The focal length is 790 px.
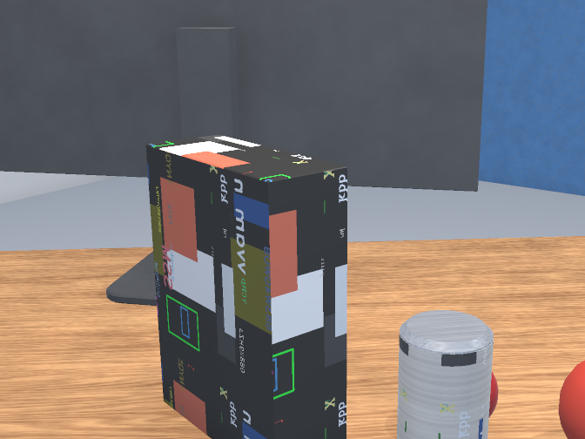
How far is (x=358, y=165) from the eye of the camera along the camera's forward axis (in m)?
0.821

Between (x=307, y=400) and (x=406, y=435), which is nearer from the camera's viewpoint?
(x=406, y=435)

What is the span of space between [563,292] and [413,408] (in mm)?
466

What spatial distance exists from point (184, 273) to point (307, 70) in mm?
319

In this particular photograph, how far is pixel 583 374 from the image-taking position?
1.716 ft

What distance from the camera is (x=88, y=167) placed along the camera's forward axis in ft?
2.932

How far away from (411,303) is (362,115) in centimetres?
20.3

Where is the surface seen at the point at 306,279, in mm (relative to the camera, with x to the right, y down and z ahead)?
(9, 38, 498)

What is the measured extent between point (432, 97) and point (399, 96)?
0.109 feet

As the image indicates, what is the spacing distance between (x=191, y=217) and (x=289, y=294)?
0.320 ft

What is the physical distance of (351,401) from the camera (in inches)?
24.84

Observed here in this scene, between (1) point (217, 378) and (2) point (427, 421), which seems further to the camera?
(1) point (217, 378)

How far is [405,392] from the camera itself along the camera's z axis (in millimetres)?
443

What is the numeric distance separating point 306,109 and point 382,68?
8.9cm

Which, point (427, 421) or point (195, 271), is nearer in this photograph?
point (427, 421)

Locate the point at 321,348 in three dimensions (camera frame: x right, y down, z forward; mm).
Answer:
(19, 85, 519)

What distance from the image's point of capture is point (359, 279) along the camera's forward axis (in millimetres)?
896

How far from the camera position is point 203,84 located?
0.808m

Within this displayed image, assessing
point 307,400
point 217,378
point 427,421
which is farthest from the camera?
point 217,378

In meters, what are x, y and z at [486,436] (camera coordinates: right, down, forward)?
(0.111, 0.125, 0.449)

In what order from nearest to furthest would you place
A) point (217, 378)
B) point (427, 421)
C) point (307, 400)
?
1. point (427, 421)
2. point (307, 400)
3. point (217, 378)

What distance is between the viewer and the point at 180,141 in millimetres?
587

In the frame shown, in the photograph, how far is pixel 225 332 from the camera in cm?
53.7
